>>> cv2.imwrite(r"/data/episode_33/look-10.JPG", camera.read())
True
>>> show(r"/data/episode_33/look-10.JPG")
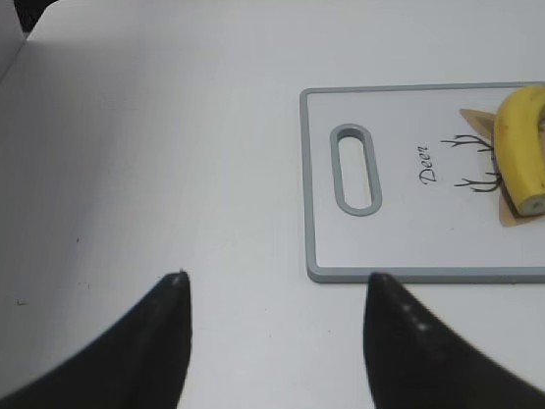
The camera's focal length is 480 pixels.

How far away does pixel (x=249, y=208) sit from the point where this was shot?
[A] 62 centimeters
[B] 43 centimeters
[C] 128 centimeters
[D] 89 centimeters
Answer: B
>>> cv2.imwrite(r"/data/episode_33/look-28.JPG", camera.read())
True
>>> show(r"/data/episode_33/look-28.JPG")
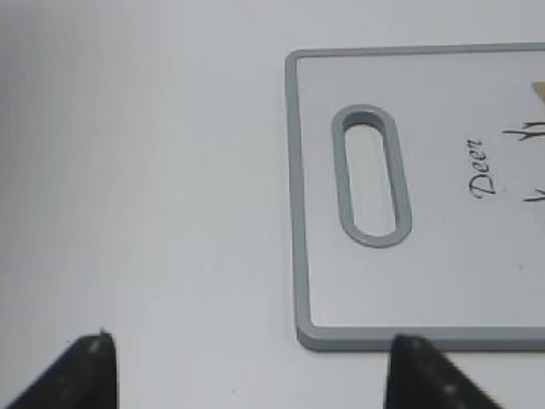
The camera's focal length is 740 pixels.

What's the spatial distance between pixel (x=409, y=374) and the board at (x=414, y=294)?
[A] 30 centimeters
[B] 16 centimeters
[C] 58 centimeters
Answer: A
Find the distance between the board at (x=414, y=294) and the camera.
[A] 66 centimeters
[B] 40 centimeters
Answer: B
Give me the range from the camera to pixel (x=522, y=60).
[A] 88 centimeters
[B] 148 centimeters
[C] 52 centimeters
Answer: C
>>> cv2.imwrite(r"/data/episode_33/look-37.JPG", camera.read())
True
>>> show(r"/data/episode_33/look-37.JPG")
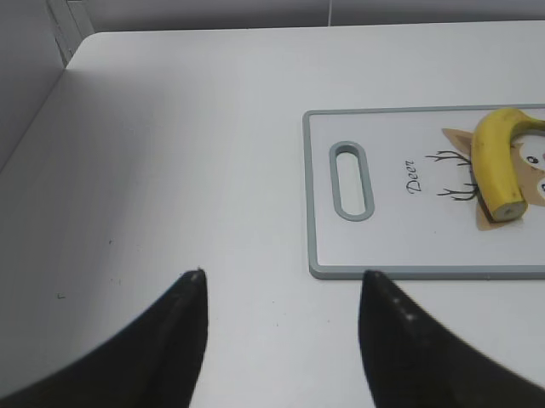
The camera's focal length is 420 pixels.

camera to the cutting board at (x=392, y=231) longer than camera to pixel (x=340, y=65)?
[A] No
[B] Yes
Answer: A
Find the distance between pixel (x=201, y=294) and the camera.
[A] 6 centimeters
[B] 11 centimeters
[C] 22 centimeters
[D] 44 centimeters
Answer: B
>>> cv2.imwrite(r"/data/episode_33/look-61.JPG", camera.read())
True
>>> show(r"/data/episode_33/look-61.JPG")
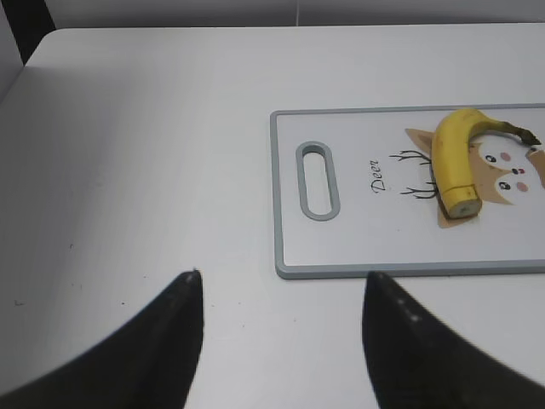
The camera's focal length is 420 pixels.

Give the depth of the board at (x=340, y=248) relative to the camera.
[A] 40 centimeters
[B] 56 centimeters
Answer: A
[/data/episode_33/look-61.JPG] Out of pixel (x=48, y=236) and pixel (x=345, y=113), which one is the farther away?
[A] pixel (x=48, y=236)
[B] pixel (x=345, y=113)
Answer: B
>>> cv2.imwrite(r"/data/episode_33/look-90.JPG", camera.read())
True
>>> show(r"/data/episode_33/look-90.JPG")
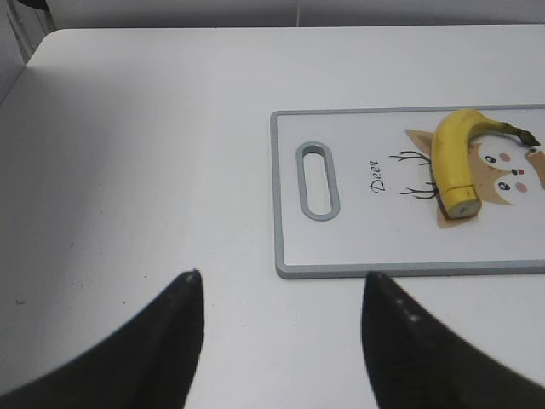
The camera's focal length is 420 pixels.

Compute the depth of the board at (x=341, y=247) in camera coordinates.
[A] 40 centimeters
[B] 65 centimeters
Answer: A
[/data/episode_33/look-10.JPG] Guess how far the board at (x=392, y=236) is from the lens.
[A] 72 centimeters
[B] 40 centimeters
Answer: B
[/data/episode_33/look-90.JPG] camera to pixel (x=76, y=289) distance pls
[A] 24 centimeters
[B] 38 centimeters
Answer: B
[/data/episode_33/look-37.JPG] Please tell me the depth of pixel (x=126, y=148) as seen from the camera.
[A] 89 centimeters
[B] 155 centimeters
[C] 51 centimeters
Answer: C
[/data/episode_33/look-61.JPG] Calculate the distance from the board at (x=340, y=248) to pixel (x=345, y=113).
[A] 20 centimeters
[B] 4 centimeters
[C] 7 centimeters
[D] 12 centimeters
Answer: A
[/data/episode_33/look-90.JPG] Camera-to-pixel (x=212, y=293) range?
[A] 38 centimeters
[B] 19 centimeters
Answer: A
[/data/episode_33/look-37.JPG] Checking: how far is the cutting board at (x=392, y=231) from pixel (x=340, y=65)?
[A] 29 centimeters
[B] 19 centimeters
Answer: A
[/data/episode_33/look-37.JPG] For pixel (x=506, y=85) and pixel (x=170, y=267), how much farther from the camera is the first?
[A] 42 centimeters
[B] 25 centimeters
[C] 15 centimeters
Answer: C
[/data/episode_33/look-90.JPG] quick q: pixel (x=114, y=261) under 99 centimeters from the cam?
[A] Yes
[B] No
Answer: A
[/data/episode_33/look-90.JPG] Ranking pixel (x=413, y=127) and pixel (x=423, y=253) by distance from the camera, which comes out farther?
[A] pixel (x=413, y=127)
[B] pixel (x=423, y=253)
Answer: A
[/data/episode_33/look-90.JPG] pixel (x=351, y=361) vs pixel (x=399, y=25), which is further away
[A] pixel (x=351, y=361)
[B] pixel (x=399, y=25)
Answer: B
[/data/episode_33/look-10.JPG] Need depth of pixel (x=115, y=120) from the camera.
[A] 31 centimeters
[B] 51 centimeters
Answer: B
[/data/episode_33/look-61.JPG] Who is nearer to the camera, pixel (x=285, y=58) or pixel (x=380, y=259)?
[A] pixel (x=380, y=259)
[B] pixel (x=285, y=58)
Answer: A
